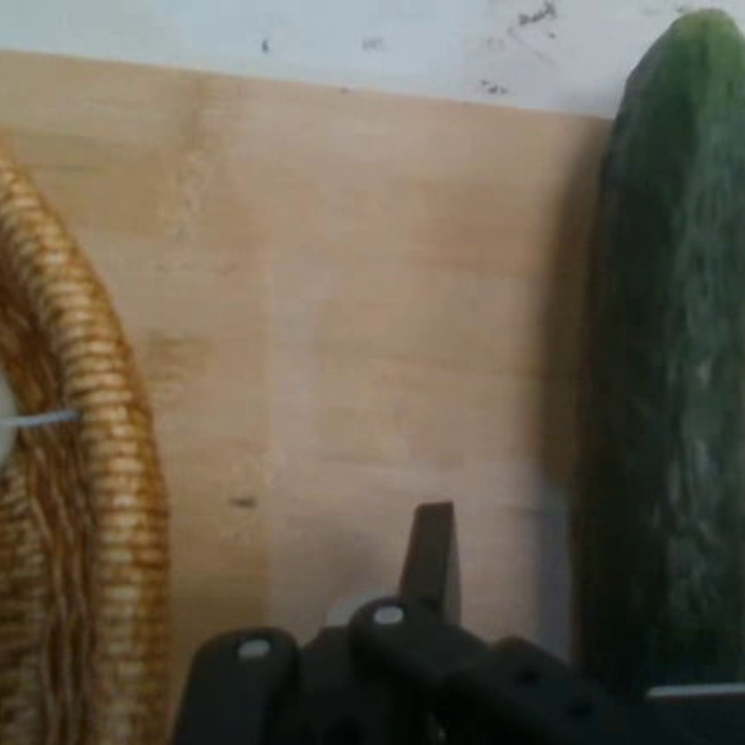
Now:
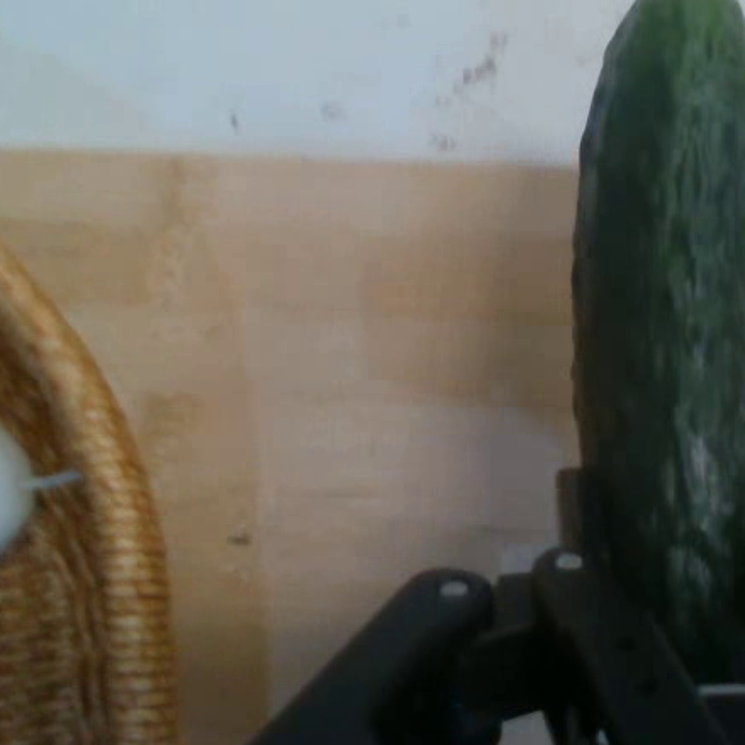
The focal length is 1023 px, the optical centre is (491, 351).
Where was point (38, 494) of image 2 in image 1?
[18, 435]
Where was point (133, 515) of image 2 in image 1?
[136, 467]
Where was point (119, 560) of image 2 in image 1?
[117, 520]
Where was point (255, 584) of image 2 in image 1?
[257, 553]
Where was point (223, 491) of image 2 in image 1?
[228, 447]
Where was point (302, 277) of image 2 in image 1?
[332, 218]
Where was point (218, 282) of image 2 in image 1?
[237, 216]
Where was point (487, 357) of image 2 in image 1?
[531, 322]
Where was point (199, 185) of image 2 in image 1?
[224, 108]
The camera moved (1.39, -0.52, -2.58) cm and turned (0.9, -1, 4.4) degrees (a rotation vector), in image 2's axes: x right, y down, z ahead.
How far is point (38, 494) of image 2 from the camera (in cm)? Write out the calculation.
Match in image 1: (18, 435)
Lens distortion: small
Without the rotation = (18, 435) rotated by (-0.9, 1, -4.4) degrees = (47, 486)
Shift in x = 47 - 38 = 9 px, too small to triangulate
Estimated depth ≈ 24.6 cm
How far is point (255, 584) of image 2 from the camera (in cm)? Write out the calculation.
Match in image 1: (257, 553)
Lens distortion: small
Without the rotation = (257, 553) rotated by (-0.9, 1, -4.4) degrees = (292, 586)
Shift in x = 292 - 255 = 37 px
Pixels from centre = 292 - 491 = -199 px
Depth = (focal length · move right - pixels from centre · move ahead) / shift = (1023 · 1.39 - (-199) · (-2.58)) / 37 = (1421.97 - 513.42) / 37 = 908.55 / 37 = 24.6 cm
